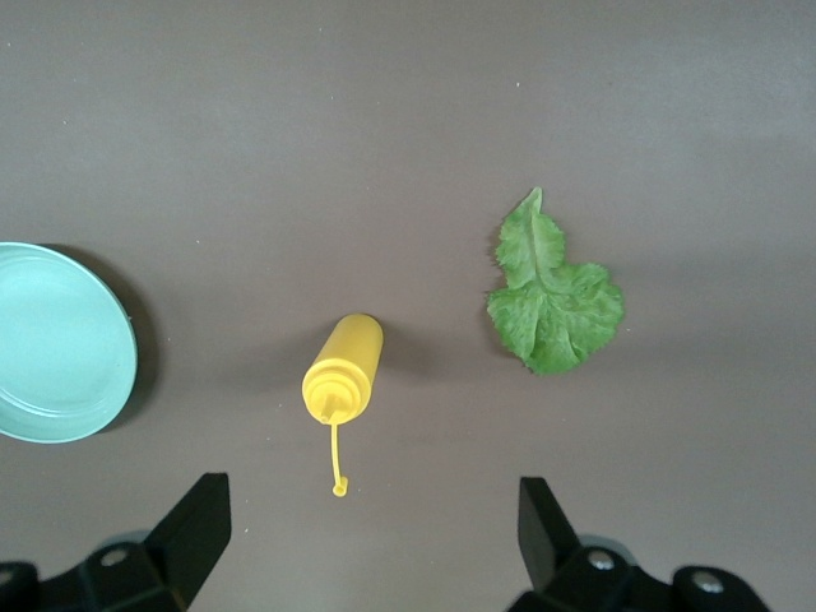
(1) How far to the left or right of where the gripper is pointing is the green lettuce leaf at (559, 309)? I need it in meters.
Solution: 0.150 meters to the right
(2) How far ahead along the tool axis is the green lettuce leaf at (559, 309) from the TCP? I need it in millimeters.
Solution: around 296 millimeters
